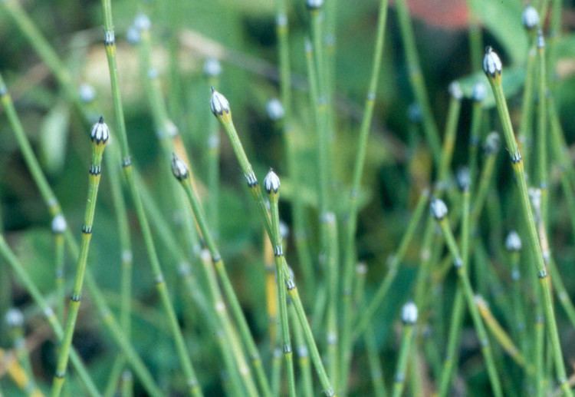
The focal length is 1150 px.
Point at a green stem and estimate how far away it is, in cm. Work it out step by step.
Location: (267, 224)
Edge pixels: (214, 95), (331, 395)
Span in the image = √((331 − 214)² + (395 − 95)²) = 322 px
Physical span ≈ 7.2 cm
Depth = focal length × physical span / span in the image = 1150 × 7.2 / 322 = 25.7 cm
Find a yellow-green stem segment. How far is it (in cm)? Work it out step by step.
Location: (81, 256)
Edge pixels: (56, 396), (102, 120)
Span in the image = √((102 − 56)² + (396 − 120)²) = 280 px
Physical span ≈ 6.5 cm
Depth = focal length × physical span / span in the image = 1150 × 6.5 / 280 = 26.7 cm
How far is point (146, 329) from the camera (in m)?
0.396
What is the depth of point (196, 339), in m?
0.382
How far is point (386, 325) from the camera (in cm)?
37.7
